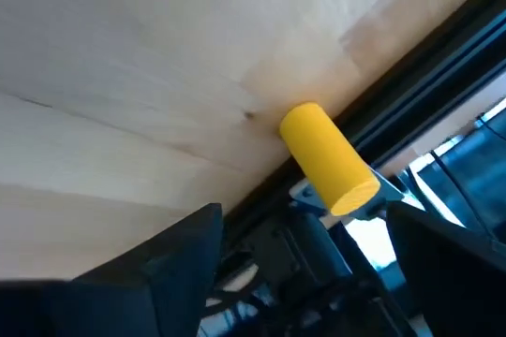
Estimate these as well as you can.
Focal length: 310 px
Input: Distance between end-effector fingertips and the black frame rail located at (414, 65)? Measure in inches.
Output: around 5.6 in
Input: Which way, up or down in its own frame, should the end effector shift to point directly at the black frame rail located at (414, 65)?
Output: up
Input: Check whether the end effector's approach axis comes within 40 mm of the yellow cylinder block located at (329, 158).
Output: yes
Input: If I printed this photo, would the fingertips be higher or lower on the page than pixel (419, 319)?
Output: higher
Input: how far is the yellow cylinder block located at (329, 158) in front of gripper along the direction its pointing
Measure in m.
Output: around 0.061 m
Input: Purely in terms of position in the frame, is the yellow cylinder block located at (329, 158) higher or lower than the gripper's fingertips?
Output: higher
